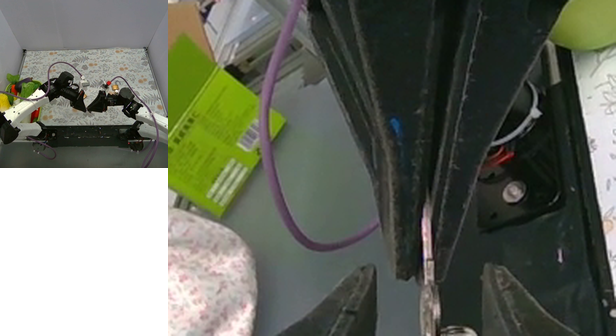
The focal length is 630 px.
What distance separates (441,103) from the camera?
136 mm

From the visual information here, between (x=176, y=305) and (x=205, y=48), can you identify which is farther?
(x=205, y=48)

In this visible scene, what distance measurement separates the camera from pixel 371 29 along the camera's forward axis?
0.398 ft

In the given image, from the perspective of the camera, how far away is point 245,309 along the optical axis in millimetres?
581

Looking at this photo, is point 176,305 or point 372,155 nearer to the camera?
point 372,155

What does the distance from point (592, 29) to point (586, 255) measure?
18.0 cm

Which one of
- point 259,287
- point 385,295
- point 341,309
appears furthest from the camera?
point 259,287

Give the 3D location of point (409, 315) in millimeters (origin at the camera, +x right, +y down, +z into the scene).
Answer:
(14, 113, 471)

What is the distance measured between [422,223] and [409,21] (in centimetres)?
5.1

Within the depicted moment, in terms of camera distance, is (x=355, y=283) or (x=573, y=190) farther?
(x=573, y=190)

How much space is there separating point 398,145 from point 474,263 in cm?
33.5

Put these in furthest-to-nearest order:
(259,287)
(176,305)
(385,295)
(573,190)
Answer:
1. (259,287)
2. (176,305)
3. (385,295)
4. (573,190)

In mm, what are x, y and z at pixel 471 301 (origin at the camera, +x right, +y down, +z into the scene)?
(57, 95, 440)

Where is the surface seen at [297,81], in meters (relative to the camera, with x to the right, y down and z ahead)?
(-0.125, -0.115, 0.863)

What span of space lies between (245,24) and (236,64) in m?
0.082

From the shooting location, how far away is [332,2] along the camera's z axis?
0.496ft

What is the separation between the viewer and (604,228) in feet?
1.318

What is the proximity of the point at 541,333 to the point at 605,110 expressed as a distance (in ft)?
1.292

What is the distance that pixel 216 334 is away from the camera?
56.4cm

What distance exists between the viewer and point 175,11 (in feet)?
2.565

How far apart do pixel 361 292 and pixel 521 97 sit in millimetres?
394

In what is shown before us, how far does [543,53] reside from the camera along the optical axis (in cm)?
54.7

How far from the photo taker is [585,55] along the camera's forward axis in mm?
511
